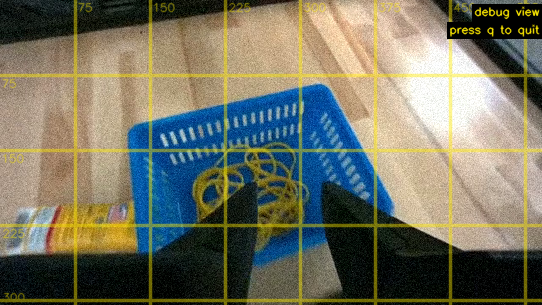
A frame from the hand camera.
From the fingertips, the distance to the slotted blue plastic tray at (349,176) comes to 106 mm.
